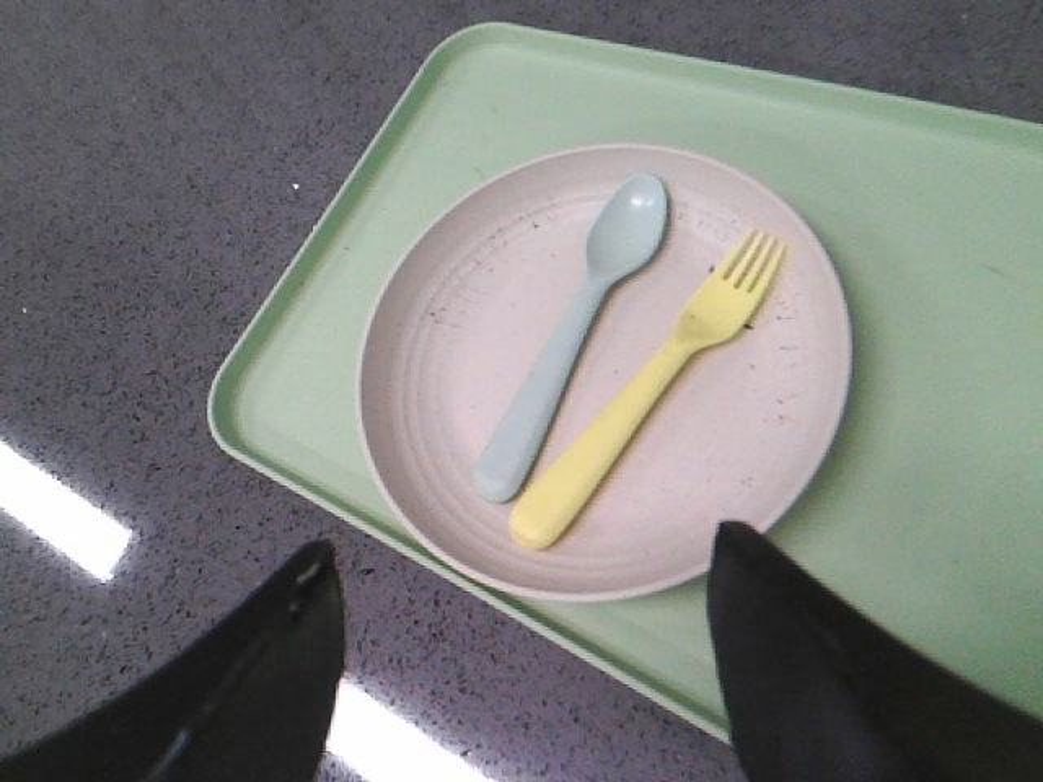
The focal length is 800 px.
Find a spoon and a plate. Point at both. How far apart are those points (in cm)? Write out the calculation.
Spoon: pixel (624, 240), depth ~ 35.3 cm
Plate: pixel (737, 439), depth ~ 31.6 cm
Offset across the image ~ 9.3 cm
Depth offset = 35.3 - 31.6 = 3.7 cm
Distance = sqrt(offset across the image**2 + depth offset**2) = sqrt(9.3**2 + 3.7**2) = 10.0 cm
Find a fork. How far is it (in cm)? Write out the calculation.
Position in the image: (726, 300)
Edges: (516, 541), (780, 239)
Apparent size = sqrt((780 - 516)**2 + (541 - 239)**2) = 401 px
Real size ~ 16.6 cm
Distance from the camera = focal length * real size / apparent size = 800 * 16.6 / 401 = 33.1 cm
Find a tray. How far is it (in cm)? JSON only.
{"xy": [915, 520], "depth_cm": 28.5}
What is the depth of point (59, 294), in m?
0.458
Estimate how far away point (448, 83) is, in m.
0.437
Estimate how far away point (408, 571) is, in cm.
33.3
